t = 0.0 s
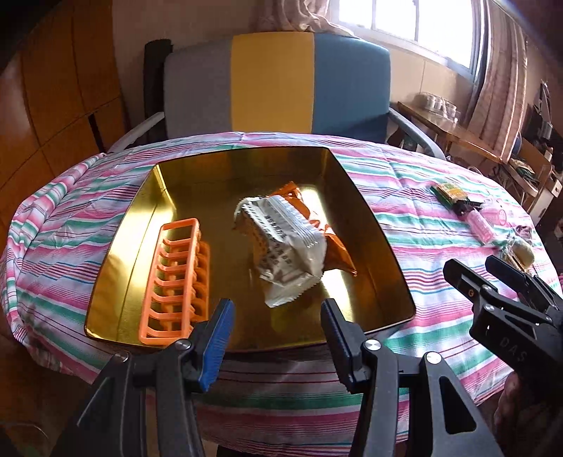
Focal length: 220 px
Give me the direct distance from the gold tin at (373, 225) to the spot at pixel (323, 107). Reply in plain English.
About 85.2 centimeters, straight-line.
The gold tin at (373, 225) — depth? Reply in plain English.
Close to 19.6 centimeters.
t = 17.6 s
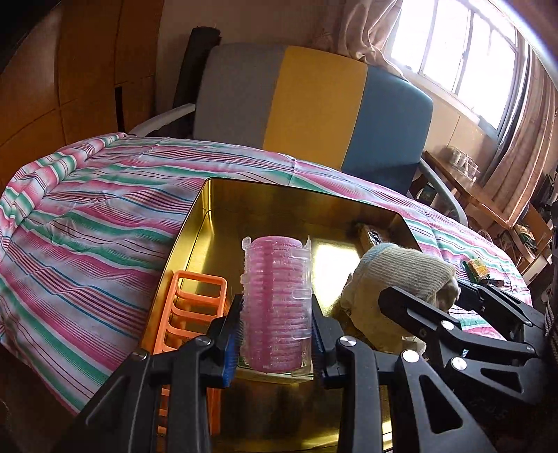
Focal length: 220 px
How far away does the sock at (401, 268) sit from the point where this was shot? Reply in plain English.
11.8 centimeters from the camera.
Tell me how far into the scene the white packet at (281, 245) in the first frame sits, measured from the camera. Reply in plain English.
Around 15.6 centimeters.
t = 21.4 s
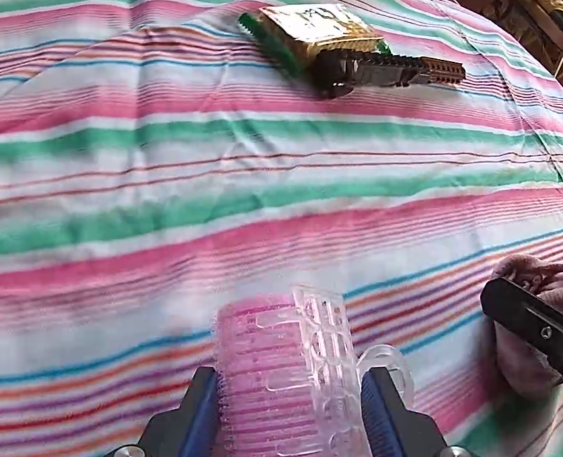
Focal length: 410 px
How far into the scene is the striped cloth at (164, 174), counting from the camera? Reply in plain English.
It's roughly 16.5 centimeters from the lens.
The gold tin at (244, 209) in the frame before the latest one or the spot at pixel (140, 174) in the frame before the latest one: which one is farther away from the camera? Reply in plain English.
The spot at pixel (140, 174) in the frame before the latest one, by depth.
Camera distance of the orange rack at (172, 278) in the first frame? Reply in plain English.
Somewhere near 19.9 centimeters.
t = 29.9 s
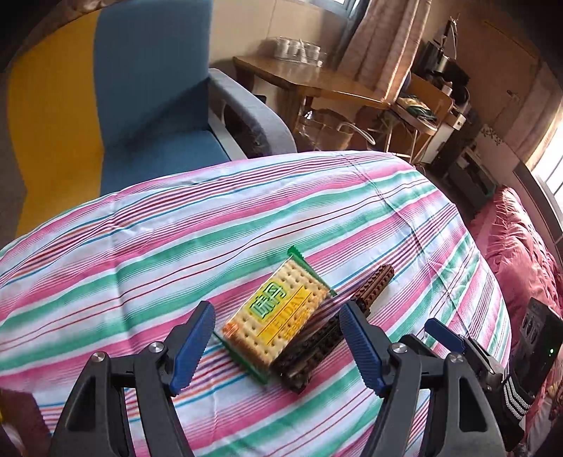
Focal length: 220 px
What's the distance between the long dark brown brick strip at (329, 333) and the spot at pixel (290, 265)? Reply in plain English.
About 6.5 centimeters, straight-line.
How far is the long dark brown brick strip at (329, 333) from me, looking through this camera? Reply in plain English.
About 15.4 centimeters.
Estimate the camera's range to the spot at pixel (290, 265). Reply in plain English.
Around 18.4 centimeters.
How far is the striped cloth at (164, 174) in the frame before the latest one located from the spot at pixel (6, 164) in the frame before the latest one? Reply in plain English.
roughly 6.7 centimeters
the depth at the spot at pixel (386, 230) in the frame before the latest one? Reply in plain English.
I'd estimate 19.2 centimeters.
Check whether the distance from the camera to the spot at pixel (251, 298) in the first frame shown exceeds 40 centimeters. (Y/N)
N.
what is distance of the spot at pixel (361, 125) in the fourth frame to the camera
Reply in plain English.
The spot at pixel (361, 125) in the fourth frame sits about 79.2 centimeters away.
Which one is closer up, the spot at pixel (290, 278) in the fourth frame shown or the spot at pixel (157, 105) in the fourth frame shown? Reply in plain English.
The spot at pixel (290, 278) in the fourth frame shown, it seems.
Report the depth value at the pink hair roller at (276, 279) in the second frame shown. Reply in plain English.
Approximately 9.0 centimeters.
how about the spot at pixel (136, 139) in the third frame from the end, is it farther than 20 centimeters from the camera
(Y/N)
Y.
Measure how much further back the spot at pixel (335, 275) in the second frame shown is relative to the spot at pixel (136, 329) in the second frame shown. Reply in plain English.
Close to 7.9 centimeters.
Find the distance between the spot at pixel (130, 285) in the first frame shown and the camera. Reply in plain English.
Roughly 20.1 centimeters from the viewpoint.
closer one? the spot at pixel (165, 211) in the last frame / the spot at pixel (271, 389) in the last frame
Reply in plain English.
The spot at pixel (271, 389) in the last frame, by the look of it.
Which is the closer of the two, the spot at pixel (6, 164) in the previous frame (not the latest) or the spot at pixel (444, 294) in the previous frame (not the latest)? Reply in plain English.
the spot at pixel (6, 164) in the previous frame (not the latest)
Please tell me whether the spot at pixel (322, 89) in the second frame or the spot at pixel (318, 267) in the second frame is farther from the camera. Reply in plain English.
I'd go with the spot at pixel (322, 89) in the second frame.
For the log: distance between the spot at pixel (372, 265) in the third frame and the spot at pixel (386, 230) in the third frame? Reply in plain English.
That's roughly 2.3 centimeters.
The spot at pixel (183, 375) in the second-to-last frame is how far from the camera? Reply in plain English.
Around 12.4 centimeters.
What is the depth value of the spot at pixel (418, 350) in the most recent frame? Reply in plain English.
12.2 centimeters.
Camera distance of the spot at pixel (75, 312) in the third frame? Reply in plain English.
Maybe 12.2 centimeters.
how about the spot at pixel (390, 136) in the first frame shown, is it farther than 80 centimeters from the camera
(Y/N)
Y.
